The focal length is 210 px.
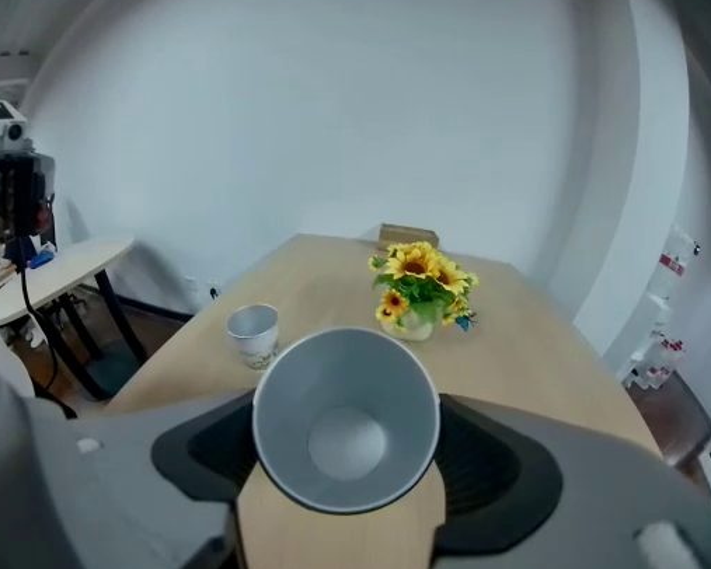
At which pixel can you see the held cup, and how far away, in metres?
[345,419], 0.099 metres

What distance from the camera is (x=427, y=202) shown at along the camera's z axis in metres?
0.823

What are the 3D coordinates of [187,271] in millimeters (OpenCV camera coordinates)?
(-1066, -92, 1123)

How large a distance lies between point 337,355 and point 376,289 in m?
0.463

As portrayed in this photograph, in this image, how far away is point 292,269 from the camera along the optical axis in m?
0.609

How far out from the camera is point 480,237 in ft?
2.814

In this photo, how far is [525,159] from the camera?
2.207 feet

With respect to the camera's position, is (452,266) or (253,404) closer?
(253,404)

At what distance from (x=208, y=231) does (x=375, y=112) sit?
991mm

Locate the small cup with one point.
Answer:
(251, 332)

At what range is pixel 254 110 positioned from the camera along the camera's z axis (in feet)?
2.284

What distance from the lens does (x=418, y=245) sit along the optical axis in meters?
0.372

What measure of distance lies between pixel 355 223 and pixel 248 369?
2.425ft

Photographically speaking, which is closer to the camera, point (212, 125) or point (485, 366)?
point (485, 366)

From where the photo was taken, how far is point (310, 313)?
1.436 ft

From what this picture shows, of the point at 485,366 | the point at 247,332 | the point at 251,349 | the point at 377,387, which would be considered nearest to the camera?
the point at 377,387

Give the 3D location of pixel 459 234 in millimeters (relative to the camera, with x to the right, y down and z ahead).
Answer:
(452, -218, 866)

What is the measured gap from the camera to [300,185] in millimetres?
842

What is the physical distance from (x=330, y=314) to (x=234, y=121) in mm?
957
